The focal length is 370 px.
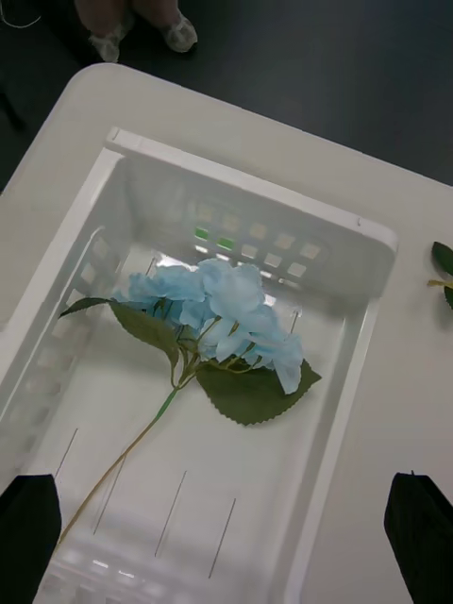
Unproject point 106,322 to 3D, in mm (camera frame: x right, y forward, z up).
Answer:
(-116, 362, -20)

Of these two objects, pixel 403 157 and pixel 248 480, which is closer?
pixel 248 480

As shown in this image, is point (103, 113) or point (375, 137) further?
point (375, 137)

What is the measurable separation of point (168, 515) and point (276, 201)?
0.28 meters

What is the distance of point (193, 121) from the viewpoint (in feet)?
1.44

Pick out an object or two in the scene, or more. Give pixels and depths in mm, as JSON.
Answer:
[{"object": "blue flower", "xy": [223, 315], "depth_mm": 293}]

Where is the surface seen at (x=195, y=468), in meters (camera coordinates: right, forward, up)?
(-0.026, 0.337, -0.152)

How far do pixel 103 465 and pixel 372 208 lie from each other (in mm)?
394

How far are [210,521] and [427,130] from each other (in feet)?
5.09

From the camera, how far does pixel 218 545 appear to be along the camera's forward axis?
323mm

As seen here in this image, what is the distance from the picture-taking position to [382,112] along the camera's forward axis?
4.537ft

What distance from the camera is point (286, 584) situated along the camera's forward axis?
0.971ft

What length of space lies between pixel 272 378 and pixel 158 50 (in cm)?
150.2

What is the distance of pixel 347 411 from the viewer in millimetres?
333

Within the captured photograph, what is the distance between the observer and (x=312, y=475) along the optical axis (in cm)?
32.6

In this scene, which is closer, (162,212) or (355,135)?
(162,212)

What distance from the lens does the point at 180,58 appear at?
4.573ft

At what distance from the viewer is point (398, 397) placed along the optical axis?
0.38 m
